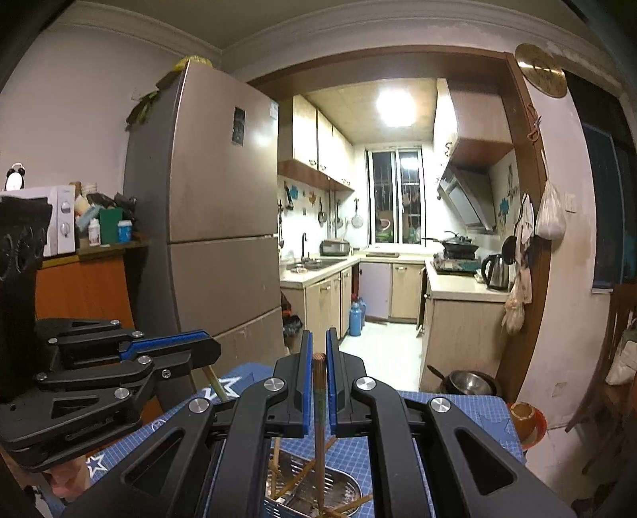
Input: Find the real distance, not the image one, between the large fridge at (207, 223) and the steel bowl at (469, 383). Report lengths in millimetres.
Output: Around 1542 millimeters.
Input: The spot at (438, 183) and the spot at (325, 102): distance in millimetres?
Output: Roughly 1494 millimeters in a straight line.
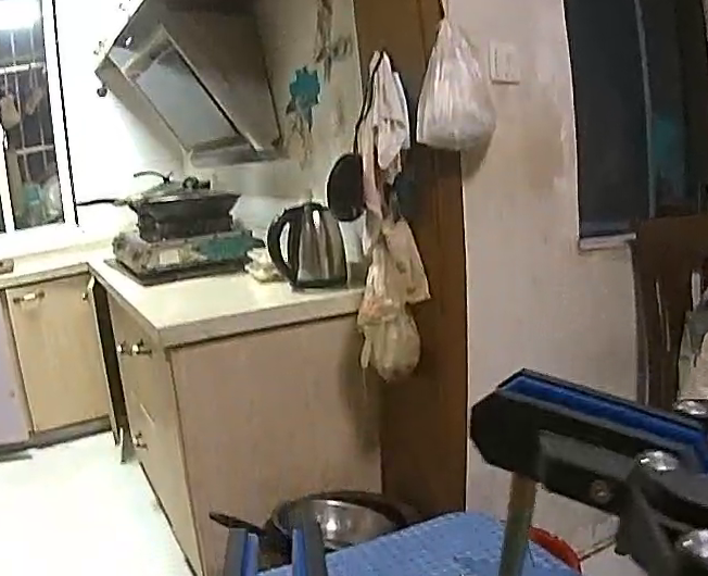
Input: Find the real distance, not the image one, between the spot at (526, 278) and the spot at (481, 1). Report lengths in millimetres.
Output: Around 608 millimeters.
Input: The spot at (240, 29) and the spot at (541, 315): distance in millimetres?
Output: Roughly 1264 millimeters in a straight line.
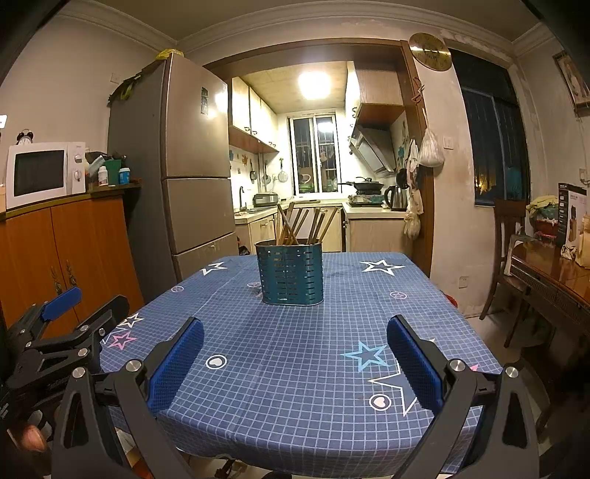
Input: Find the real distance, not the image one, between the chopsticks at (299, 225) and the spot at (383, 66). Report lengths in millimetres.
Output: Around 1770 millimeters.
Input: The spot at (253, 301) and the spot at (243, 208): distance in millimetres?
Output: Roughly 2406 millimeters in a straight line.
